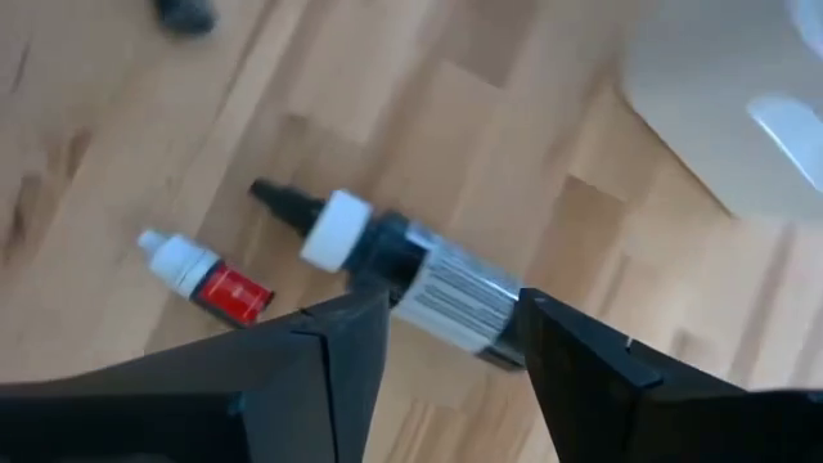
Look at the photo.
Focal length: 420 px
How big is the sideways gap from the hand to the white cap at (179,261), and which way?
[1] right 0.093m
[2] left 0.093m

[2] left 0.093m

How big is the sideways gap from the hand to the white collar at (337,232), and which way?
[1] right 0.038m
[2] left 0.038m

[2] left 0.038m

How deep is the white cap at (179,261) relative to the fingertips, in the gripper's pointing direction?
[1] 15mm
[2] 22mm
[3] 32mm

[3] 32mm

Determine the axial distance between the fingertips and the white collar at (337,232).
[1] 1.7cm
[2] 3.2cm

[2] 3.2cm

